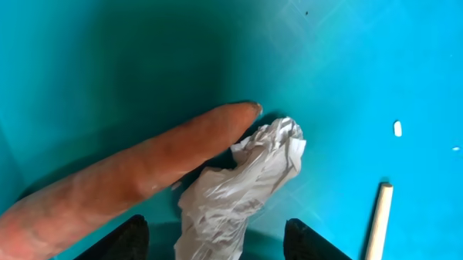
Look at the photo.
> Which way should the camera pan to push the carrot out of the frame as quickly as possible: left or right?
Right
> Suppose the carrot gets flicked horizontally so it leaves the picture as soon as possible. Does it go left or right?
Left
